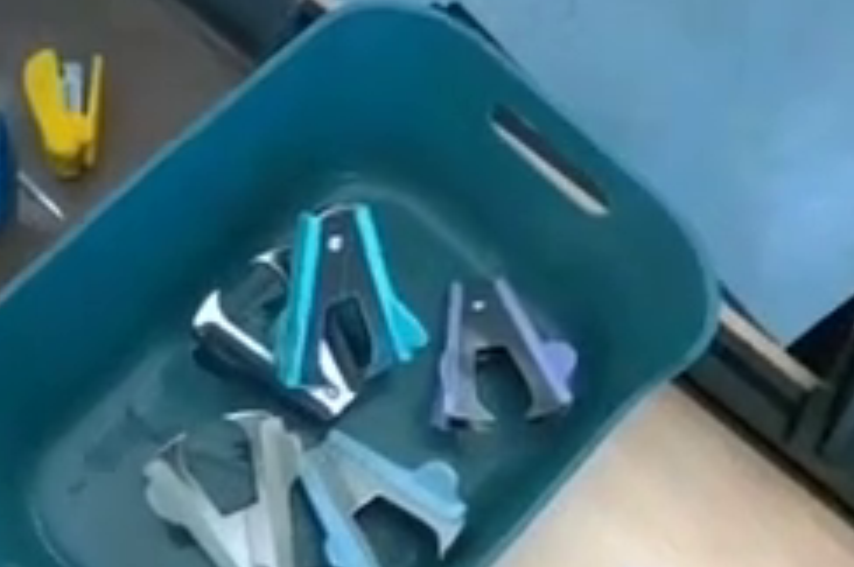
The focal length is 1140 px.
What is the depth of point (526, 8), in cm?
141.9
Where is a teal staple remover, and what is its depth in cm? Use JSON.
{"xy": [348, 313], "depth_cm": 36.8}
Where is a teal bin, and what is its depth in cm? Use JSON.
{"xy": [386, 117], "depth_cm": 36.3}
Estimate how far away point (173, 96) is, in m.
0.40
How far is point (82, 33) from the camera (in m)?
0.40
